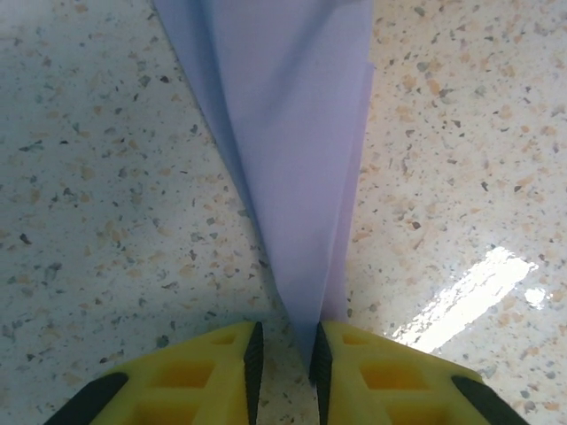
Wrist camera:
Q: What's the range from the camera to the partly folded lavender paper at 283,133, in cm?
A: Roughly 10 cm from the viewpoint.
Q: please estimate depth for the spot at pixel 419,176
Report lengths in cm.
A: Maybe 10 cm.
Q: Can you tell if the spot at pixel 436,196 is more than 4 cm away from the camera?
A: yep
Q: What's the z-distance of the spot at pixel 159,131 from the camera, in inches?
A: Estimated at 4 in.
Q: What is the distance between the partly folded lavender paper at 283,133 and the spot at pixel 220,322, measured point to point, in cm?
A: Looks like 6 cm.
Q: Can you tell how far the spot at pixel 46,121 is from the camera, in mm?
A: 97 mm, roughly.
